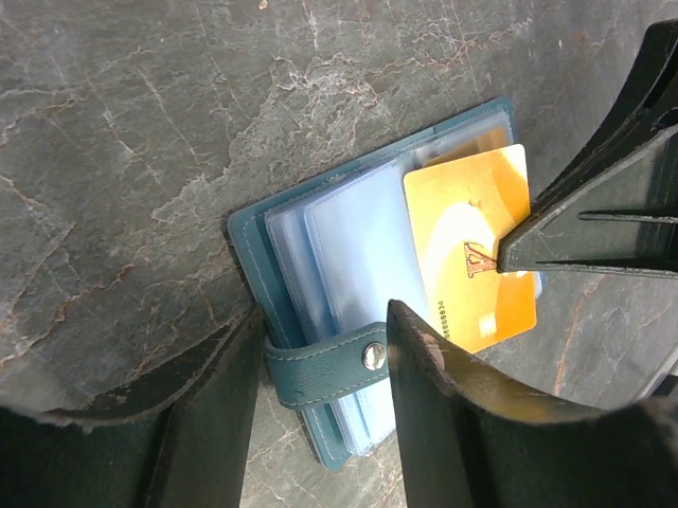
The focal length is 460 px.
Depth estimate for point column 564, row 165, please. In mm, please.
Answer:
around 268 mm
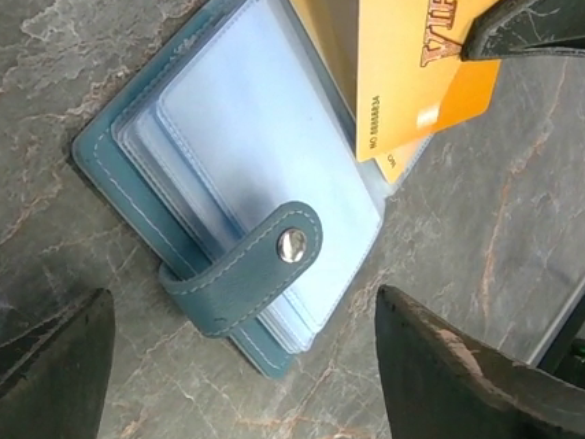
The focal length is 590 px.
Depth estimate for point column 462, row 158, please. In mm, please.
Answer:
around 287 mm
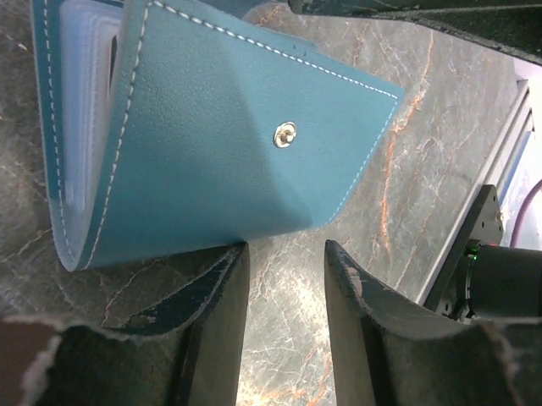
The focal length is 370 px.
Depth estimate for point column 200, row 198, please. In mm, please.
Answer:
around 107 mm
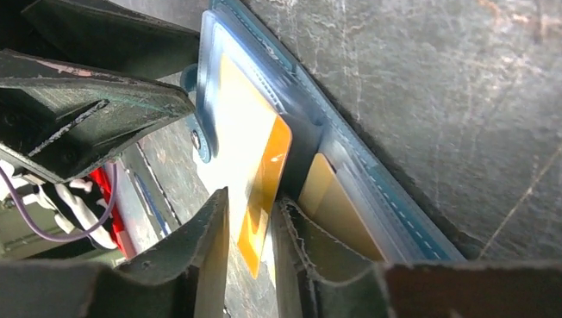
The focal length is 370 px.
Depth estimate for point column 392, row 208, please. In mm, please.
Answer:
around 101 mm
